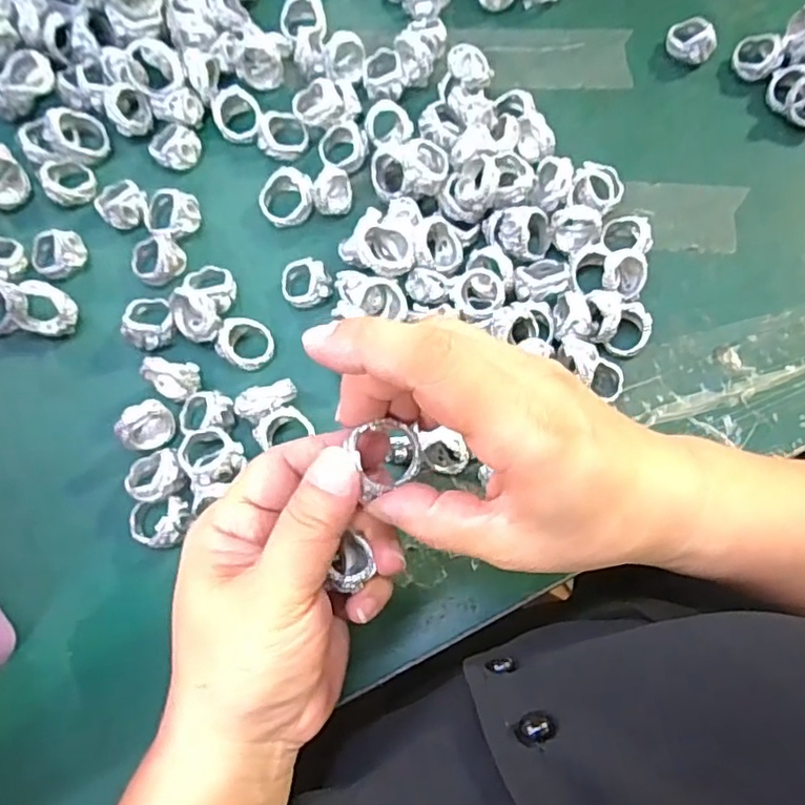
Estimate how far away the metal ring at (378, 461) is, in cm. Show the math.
Opposite edges: (367, 423), (391, 491)
Physical span ≈ 2.6 cm
Span in the image = sqrt((391 - 367)^2 + (491 - 423)^2) = 72 px
Focal length ≈ 640 px
Depth = focal length * physical span / span in the image = 640 * 2.6 / 72 = 23.1 cm
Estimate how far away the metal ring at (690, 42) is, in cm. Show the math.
Opposite edges: (664, 42), (717, 42)
Physical span ≈ 3.2 cm
Span in the image = 717 - 664 = 53 px
Depth = focal length * physical span / span in the image = 640 * 3.2 / 53 = 38.6 cm
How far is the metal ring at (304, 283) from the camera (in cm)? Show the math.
Opposite edges: (307, 257), (307, 310)
Physical span ≈ 2.8 cm
Span in the image = 310 - 257 = 53 px
Depth = focal length * physical span / span in the image = 640 * 2.8 / 53 = 33.8 cm
